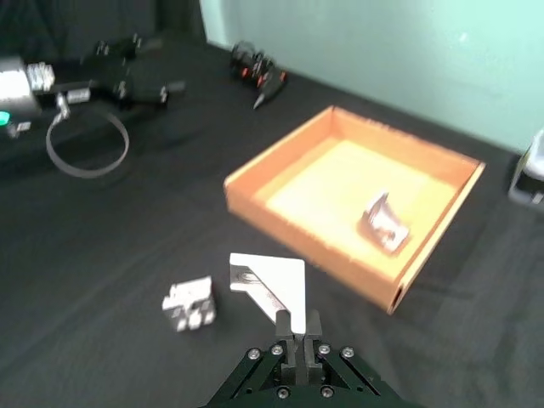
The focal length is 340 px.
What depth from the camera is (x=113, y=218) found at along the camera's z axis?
0.37 m

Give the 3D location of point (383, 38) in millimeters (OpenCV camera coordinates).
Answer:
(258, -381, 762)

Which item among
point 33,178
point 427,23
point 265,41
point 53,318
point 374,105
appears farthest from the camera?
point 265,41

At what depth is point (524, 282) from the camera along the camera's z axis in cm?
30.6

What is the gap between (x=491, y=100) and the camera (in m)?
0.68

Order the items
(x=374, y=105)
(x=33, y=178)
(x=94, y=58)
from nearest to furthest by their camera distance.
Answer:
(x=94, y=58) → (x=33, y=178) → (x=374, y=105)

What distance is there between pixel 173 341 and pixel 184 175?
211 mm

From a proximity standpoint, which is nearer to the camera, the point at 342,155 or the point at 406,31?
the point at 342,155

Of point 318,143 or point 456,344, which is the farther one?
point 318,143

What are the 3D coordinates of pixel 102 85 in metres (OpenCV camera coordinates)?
(-0.179, -0.126, 0.352)

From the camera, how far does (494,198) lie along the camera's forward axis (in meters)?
0.39

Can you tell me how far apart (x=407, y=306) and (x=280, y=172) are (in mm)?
209

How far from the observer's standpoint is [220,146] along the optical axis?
0.46 m

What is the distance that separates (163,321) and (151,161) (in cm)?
23.2

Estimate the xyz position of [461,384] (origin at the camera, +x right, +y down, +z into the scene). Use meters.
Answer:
(0.140, 0.133, 0.244)

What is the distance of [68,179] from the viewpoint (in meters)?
0.41

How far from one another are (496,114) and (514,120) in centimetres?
3.4

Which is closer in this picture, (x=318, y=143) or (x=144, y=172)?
(x=144, y=172)

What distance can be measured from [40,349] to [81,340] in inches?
1.22

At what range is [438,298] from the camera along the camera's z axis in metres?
0.29

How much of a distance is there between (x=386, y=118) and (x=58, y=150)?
47.4 cm

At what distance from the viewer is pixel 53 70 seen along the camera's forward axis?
347 mm

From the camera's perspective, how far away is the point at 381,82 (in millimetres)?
823
